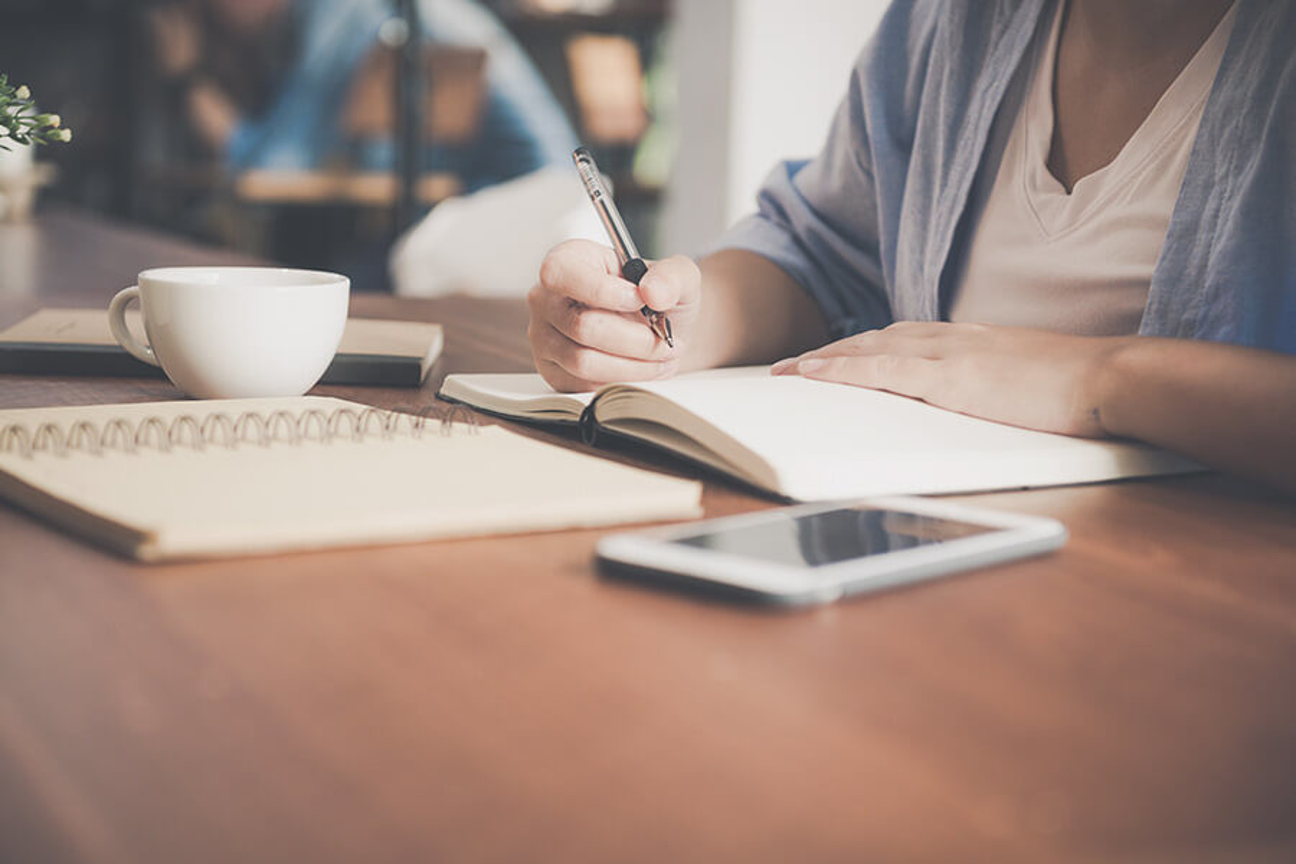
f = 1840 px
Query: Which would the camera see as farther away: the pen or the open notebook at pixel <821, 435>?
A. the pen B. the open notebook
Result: A
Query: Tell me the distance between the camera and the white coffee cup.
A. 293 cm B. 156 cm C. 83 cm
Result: C
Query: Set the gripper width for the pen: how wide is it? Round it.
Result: 1 cm
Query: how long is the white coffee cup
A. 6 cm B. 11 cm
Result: B
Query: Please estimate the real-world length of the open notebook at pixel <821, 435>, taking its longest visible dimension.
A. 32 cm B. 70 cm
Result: A
